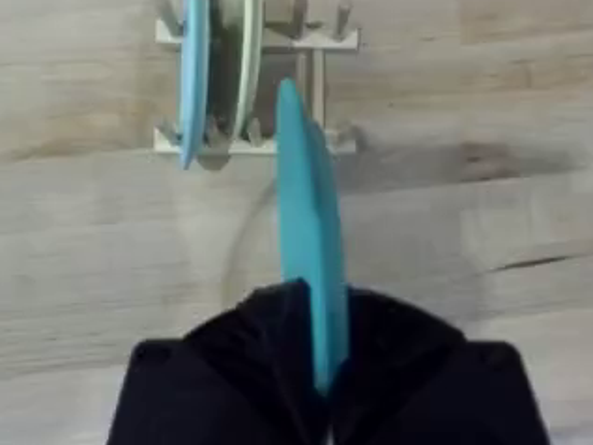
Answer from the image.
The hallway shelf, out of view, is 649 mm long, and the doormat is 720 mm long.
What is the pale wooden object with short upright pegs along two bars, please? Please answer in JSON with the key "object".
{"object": "rack"}
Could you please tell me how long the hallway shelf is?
The hallway shelf is 649 mm long.
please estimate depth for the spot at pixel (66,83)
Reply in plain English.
Roughly 44.4 cm from the viewpoint.
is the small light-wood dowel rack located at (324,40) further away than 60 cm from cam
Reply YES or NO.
NO
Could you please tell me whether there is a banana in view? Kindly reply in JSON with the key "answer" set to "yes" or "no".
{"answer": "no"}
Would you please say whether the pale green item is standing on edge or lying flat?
Standing on edge
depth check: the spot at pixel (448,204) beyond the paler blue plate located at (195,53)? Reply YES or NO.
YES
